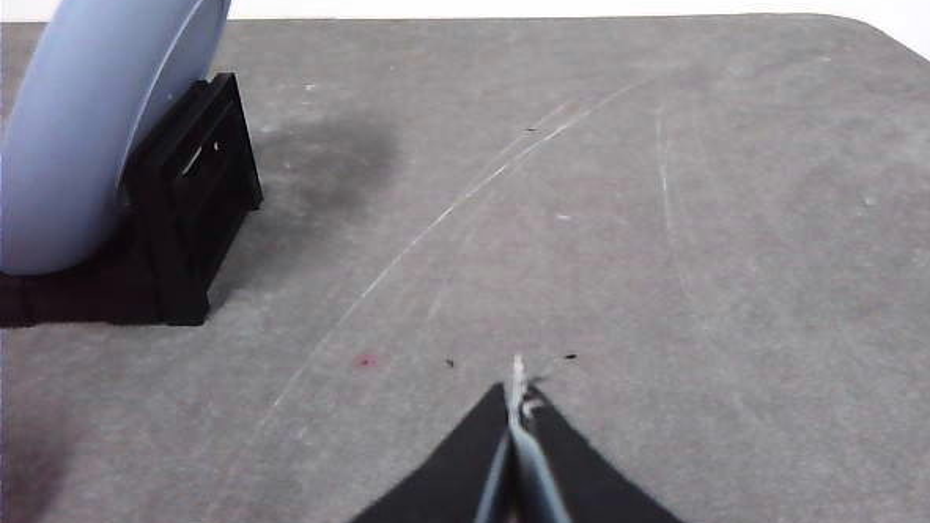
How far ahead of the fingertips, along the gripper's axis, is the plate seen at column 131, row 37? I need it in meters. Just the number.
0.149
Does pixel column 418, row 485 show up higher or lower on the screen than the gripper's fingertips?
lower
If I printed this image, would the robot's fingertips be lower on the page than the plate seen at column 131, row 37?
yes
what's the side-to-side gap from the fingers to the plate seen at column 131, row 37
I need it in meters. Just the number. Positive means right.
-0.136
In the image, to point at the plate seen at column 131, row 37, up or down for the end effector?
up
